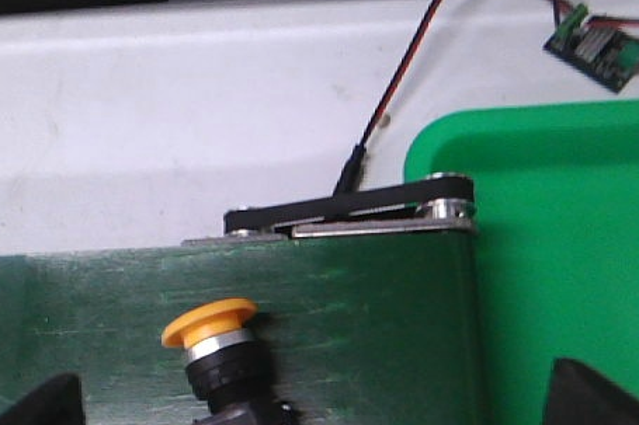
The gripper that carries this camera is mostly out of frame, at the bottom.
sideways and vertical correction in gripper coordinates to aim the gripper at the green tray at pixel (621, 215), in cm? right 15, down 5
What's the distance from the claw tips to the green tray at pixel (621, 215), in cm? 29
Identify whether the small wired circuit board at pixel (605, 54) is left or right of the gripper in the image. right
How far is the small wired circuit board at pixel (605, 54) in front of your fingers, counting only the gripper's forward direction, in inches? 12
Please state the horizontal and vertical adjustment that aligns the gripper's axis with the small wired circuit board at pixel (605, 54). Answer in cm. right 16, up 3
